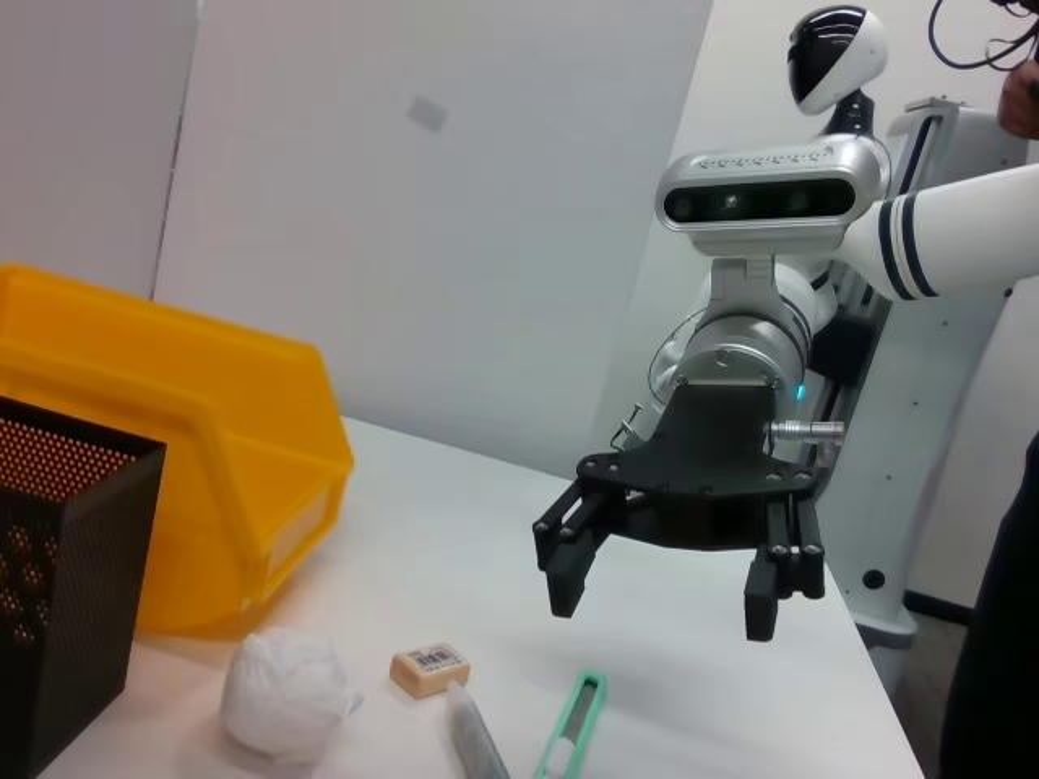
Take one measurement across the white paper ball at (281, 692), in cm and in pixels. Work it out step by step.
Physical size: about 4.8 cm
Edge pixels: (231, 667), (342, 722)
Size in pixels = sqrt((342 - 231)^2 + (722 - 667)^2) = 124 px
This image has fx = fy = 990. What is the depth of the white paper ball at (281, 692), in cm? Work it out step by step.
Distance = focal length * physical size / size in pixels = 990 * 4.8 / 124 = 38.3 cm
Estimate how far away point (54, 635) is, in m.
0.336
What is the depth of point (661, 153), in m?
0.828
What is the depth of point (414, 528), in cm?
65.3
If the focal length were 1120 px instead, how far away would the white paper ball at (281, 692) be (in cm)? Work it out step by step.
Distance = focal length * physical size / size in pixels = 1120 * 4.8 / 124 = 43.4 cm
